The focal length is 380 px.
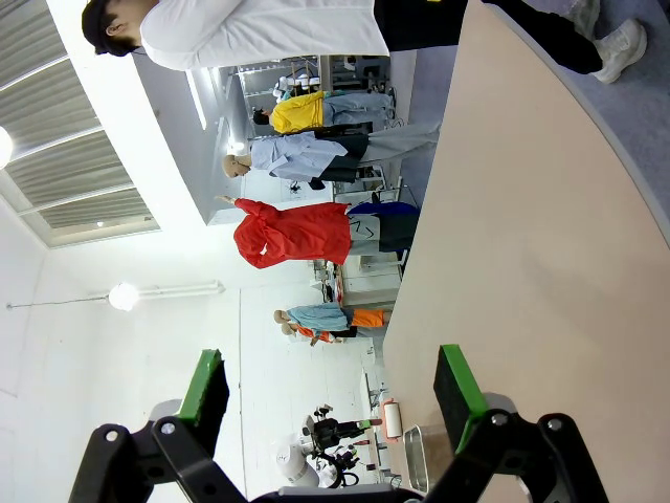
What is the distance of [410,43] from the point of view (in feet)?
2.85

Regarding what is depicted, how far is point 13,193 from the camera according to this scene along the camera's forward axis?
11.593 ft

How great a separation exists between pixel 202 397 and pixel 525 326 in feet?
1.05

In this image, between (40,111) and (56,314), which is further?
(56,314)

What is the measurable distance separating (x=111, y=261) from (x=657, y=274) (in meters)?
5.85

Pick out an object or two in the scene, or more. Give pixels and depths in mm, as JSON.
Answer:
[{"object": "table", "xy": [523, 262], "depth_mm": 330}]

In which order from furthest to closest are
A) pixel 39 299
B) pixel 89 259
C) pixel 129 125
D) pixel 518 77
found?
pixel 89 259, pixel 39 299, pixel 129 125, pixel 518 77

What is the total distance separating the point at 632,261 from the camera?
7.28 inches

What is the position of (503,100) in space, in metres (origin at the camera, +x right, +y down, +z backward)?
(0.161, -0.152, -0.321)

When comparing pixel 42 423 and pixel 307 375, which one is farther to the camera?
pixel 307 375

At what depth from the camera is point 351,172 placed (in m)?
2.61

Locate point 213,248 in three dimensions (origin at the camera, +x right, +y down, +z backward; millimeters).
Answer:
(-1708, -109, -5050)

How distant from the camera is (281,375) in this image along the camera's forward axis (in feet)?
18.40

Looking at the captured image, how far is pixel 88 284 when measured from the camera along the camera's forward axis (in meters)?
5.19

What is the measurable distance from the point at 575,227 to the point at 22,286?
18.263 feet

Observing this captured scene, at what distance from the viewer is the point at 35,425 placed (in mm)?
3217

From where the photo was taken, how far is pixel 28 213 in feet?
12.70

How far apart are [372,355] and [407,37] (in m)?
5.37
